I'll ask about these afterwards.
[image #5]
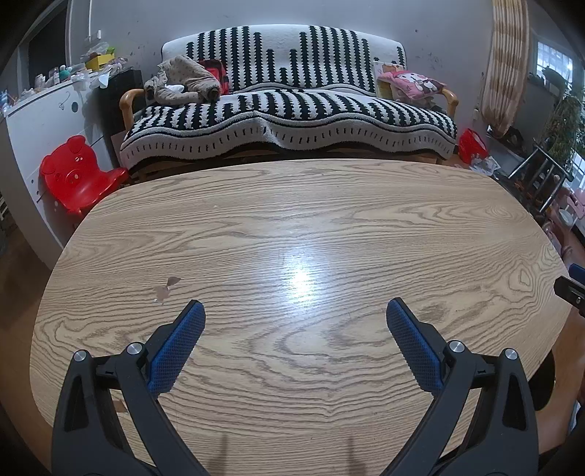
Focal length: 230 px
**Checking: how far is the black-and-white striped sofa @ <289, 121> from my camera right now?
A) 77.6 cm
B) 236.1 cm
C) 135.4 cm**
A) 77.6 cm

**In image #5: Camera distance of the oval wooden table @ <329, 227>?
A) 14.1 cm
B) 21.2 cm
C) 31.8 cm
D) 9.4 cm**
C) 31.8 cm

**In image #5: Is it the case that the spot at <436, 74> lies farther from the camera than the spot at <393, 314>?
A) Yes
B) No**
A) Yes

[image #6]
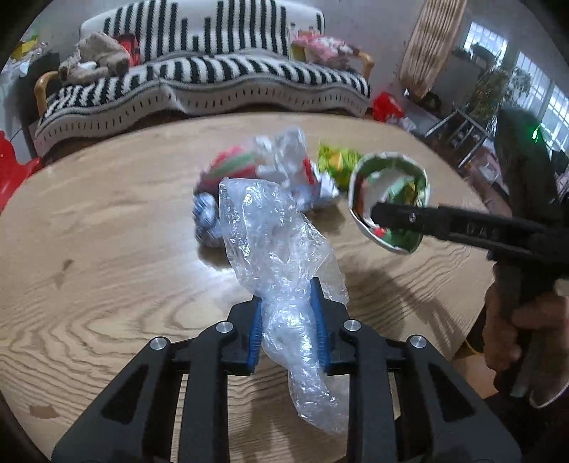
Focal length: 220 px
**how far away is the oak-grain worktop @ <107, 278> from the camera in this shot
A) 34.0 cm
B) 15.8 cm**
B) 15.8 cm

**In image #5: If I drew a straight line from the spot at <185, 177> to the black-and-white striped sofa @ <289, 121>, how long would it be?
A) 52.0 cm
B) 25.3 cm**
A) 52.0 cm

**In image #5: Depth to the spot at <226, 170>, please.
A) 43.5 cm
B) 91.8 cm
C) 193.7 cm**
A) 43.5 cm

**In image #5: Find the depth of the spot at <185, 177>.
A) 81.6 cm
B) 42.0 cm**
B) 42.0 cm

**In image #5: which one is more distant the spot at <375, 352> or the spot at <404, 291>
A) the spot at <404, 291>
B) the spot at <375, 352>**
A) the spot at <404, 291>

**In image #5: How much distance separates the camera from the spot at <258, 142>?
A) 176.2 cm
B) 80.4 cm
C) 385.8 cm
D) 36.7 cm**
B) 80.4 cm

